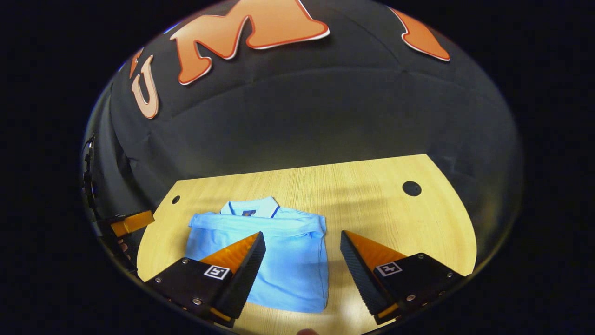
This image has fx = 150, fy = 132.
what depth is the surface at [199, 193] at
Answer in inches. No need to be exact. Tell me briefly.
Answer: The surface at [199, 193] is at a depth of 18 inches.
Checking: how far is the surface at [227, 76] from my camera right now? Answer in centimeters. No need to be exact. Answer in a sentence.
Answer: The camera sees the surface at [227, 76] at a depth of 22 centimeters.
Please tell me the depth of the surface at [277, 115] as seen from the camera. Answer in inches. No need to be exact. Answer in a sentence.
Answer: The distance from the camera to the surface at [277, 115] is 12 inches.
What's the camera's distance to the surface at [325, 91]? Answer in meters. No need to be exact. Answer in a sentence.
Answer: The camera is separated from the surface at [325, 91] by 0.25 meters.
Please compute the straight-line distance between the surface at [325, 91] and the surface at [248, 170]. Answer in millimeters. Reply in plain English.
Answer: Straight-line distance, the surface at [325, 91] to the surface at [248, 170]: 356 millimeters.
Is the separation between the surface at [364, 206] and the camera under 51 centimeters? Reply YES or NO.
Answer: YES.
